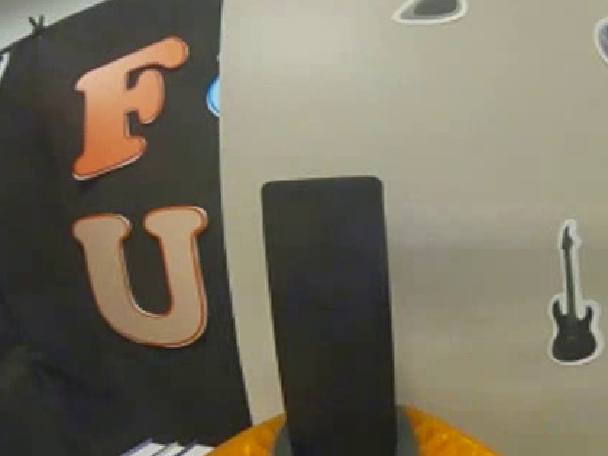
Find the distance between the cabinet door at 563,194 and the camera. Report lengths in millimetres. A rough figure will do. Digits only.
Answer:
149
Find the distance between the spot at pixel 565,407 and the camera. Report lengths in millimetres. A rough figure will do. Digits only.
Answer:
147
Find the distance between the spot at pixel 152,288 and the camera. Report lengths in millimetres. A rough figure will do. Digits only.
Answer:
852
Find the distance between the spot at pixel 371,44 and the camera. Report lengths in millimetres. A rough figure will do. Digits only.
Answer:
162
Find the distance between the spot at pixel 42,238 and the camera. Report lengths in millimetres. A rough figure will do. Digits only.
Answer:
964
